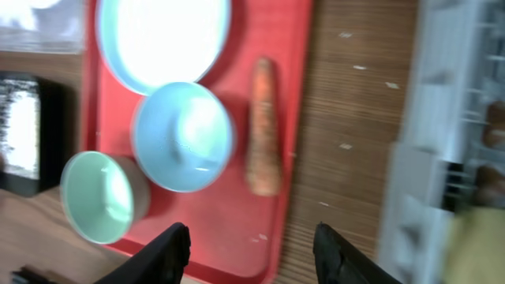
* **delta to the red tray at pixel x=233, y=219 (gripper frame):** left: 0.8 inches, then down: 5.6 inches, then forward: 6.7 inches
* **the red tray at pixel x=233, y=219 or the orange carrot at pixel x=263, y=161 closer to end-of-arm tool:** the orange carrot
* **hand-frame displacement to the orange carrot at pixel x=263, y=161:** right: 0.5 inches, then down: 2.1 inches, then forward: 6.1 inches
